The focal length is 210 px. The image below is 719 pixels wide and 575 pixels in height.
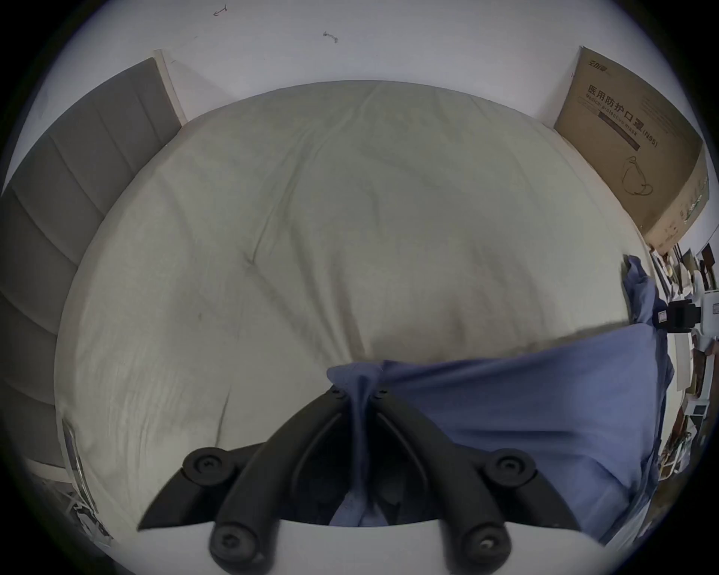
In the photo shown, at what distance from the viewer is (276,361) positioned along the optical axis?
11.6cm

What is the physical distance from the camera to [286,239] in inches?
6.08

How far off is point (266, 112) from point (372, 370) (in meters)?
0.50

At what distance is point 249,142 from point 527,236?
377 mm

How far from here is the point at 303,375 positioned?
113 mm

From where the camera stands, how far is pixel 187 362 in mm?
112

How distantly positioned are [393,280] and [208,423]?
15.7 centimetres

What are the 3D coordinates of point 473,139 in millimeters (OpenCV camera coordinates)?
(176, -232, 246)

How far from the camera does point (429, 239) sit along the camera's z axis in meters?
0.15

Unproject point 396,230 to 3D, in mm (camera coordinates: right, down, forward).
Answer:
(28, -45, 158)

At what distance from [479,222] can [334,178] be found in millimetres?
140

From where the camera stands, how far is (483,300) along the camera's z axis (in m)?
0.13

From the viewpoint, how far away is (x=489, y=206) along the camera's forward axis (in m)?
0.17

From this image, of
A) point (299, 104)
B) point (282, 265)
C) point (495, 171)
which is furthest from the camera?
point (299, 104)

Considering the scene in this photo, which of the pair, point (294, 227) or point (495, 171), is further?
point (495, 171)

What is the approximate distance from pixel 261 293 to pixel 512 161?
362 mm

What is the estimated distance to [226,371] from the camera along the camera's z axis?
0.11m

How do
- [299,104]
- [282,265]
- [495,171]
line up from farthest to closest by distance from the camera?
[299,104], [495,171], [282,265]

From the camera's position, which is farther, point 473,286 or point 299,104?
point 299,104

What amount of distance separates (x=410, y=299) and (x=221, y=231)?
0.556 ft

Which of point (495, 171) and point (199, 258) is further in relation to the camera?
point (495, 171)

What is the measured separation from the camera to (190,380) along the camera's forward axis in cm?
10.7

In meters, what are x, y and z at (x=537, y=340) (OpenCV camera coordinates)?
(0.131, 0.039, 0.118)
